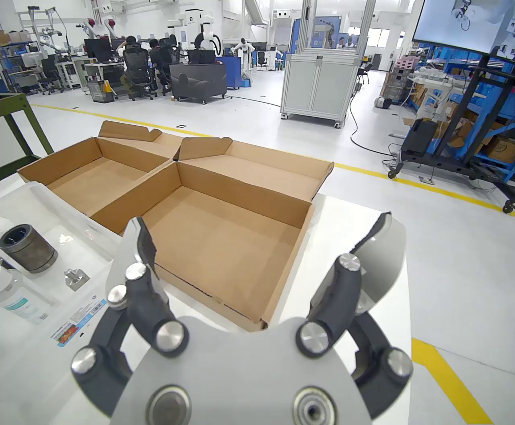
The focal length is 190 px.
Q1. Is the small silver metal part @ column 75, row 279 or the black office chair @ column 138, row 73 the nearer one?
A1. small silver metal part

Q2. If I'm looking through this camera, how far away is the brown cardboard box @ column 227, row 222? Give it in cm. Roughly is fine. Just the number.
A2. 40

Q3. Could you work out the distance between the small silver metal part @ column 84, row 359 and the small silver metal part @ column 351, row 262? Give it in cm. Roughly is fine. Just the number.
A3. 11

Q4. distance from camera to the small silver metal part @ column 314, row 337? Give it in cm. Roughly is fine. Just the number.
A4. 6

